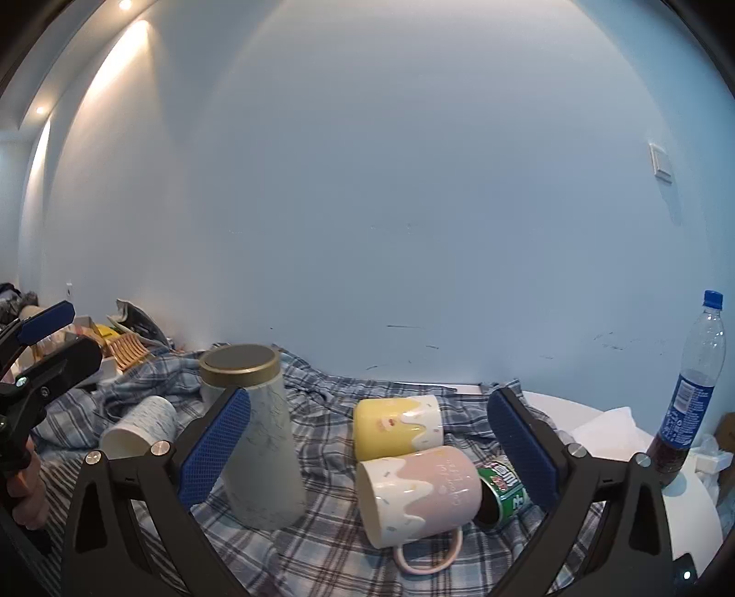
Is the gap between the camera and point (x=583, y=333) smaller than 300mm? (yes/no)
no
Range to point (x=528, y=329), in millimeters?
Close to 489mm.
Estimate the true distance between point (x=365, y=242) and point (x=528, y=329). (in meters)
About 0.360m, straight-line.
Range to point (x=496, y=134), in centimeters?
That's 42.6cm.
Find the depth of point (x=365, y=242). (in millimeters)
511mm from the camera.
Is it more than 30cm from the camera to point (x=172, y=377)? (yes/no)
yes
